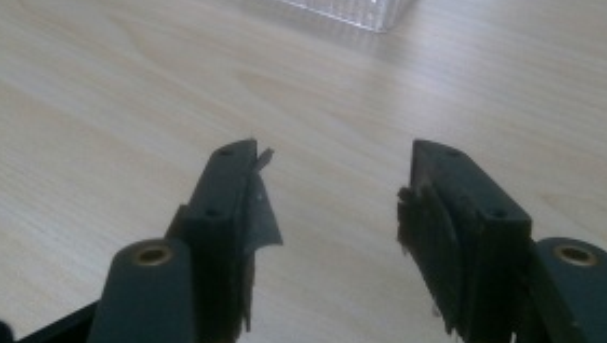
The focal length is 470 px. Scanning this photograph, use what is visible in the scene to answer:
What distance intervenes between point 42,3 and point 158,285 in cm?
26.1

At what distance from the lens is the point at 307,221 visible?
0.575 ft

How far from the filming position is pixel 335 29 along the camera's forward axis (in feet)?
0.864

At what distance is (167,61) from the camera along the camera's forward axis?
0.232 m

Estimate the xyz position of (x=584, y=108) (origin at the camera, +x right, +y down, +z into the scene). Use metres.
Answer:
(0.138, -0.031, 0.232)

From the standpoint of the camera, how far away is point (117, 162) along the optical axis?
186mm

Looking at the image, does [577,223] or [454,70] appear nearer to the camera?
[577,223]

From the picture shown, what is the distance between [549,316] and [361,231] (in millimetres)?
111

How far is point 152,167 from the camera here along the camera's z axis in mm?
186

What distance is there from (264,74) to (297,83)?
0.056 feet

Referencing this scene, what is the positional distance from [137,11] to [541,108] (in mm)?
221

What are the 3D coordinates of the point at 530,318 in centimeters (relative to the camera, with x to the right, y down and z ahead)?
(3.3, 2.1, 7.1)

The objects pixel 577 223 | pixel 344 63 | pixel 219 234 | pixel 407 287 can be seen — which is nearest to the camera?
pixel 219 234

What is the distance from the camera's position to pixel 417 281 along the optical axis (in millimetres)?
162

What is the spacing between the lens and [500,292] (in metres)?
0.074

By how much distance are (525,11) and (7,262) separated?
30.7 cm

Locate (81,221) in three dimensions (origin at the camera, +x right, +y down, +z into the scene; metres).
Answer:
(-0.080, 0.018, 0.167)

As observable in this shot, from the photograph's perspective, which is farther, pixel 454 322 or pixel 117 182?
pixel 117 182

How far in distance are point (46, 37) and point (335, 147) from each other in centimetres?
16.4

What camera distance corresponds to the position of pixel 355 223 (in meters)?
0.176

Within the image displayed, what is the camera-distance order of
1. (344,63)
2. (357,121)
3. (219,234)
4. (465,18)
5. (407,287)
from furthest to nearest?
(465,18) > (344,63) > (357,121) > (407,287) > (219,234)

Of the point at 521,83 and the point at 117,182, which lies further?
the point at 521,83

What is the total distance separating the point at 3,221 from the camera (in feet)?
0.540
